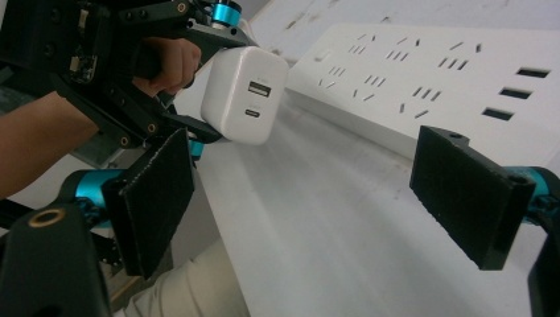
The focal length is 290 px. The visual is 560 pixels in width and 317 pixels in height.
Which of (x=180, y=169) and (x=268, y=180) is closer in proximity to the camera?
(x=180, y=169)

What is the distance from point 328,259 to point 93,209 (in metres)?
0.143

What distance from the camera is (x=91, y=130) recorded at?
0.945ft

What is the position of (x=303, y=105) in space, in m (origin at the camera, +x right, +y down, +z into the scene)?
(0.022, -0.050, 0.271)

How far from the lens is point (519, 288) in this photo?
123mm

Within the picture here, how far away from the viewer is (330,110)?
0.227 metres

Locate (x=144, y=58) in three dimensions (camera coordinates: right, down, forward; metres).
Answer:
(-0.102, -0.075, 0.217)

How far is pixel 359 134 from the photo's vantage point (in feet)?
0.718

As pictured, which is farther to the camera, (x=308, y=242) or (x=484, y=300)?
(x=308, y=242)

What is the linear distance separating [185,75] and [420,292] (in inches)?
9.00

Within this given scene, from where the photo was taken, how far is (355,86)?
213 mm

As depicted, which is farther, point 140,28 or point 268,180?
point 268,180

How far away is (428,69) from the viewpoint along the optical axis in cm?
18.2

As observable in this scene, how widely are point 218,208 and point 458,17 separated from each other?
0.266 metres

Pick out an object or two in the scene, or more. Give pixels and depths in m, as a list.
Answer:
- strip (448,79): 0.169 m
- charger (245,95): 0.141 m

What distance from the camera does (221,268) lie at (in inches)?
16.10

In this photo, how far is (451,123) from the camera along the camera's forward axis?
15.2 centimetres

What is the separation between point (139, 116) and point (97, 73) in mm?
39
